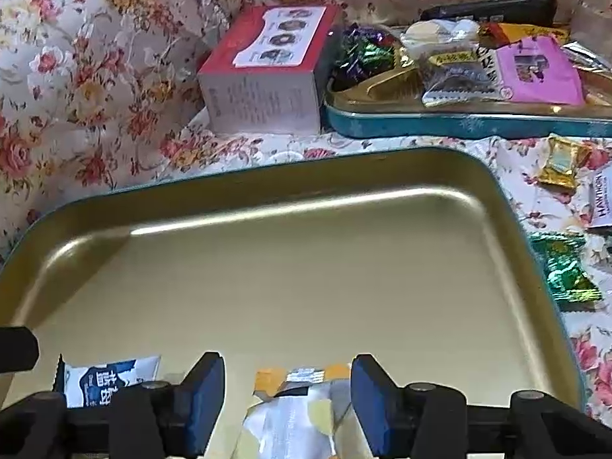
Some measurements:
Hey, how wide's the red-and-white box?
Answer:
About 106 mm, judging by the image.
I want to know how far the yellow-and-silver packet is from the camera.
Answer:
It's roughly 188 mm from the lens.
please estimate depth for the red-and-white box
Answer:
Its depth is about 371 mm.
